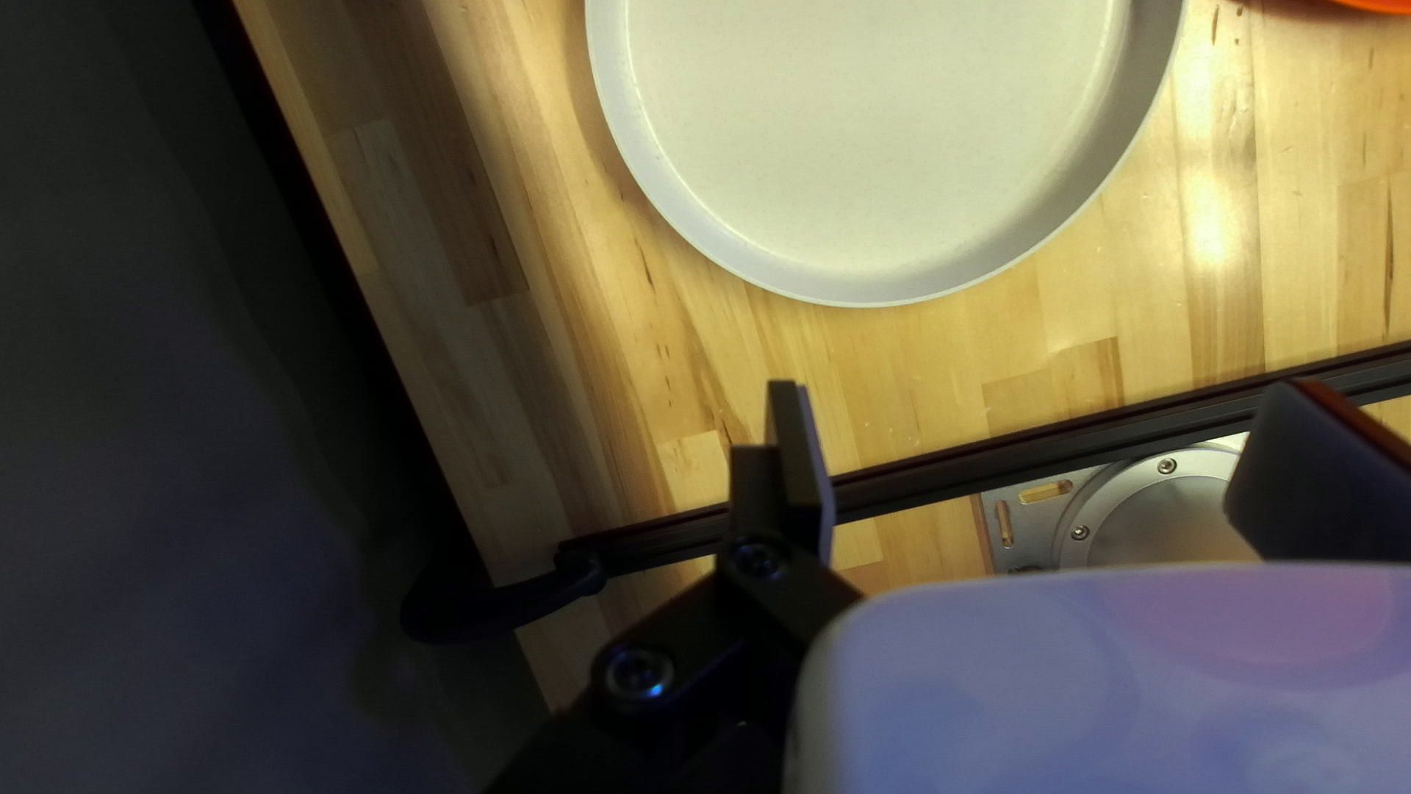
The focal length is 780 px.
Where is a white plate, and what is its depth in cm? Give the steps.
Pixel: (869, 142)
Edge pixels: (622, 153), (1124, 153)
Span in pixels = 1124 - 622 = 502 px
Physical span ≈ 22.5 cm
Distance from the camera = focal length · physical span / span in pixels = 780 · 22.5 / 502 = 35.0 cm
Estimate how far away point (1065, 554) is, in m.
0.43
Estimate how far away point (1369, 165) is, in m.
0.36
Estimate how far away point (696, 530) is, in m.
0.43
